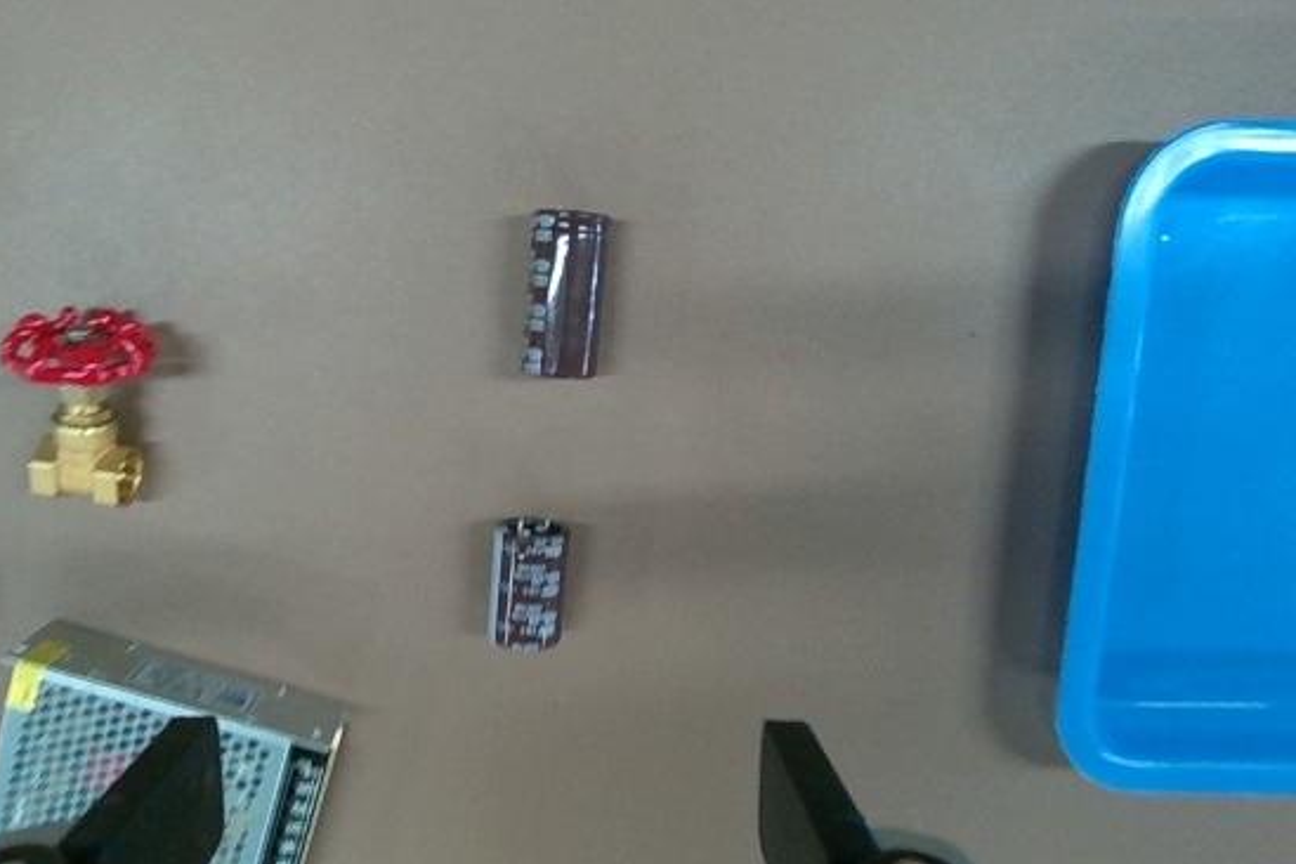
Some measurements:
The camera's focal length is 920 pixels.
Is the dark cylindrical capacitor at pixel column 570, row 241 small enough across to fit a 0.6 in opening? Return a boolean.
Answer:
false
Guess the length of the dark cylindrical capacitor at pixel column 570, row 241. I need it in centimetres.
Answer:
around 6.0 cm
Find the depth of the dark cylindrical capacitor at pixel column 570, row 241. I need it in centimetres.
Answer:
33.3 cm.
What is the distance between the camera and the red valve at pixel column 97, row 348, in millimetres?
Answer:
Around 330 mm.
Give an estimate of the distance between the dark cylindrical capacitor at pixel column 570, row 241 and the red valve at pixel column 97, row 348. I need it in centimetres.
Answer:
They're about 17.5 cm apart.
